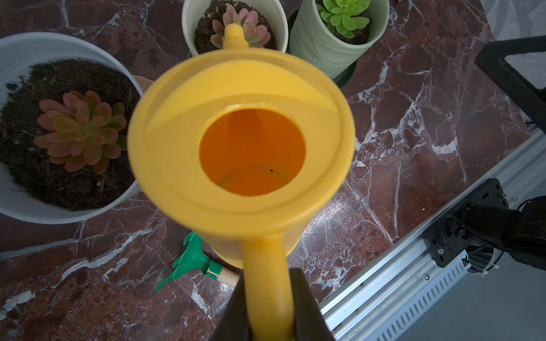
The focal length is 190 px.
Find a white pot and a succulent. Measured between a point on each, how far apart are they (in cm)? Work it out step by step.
White pot: at (315, 45), depth ≈ 23.8 cm
Succulent: at (82, 141), depth ≈ 15.3 cm
Offset in the image plane ≈ 24.0 cm
Depth offset = 23.8 - 15.3 = 8.5 cm
Distance = √(offset in the image plane² + depth offset²) = √(24.0² + 8.5²) = 25.5 cm
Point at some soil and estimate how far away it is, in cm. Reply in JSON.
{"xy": [80, 189], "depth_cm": 16.1}
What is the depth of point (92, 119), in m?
0.154
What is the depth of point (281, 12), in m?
0.198
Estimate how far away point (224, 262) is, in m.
0.280
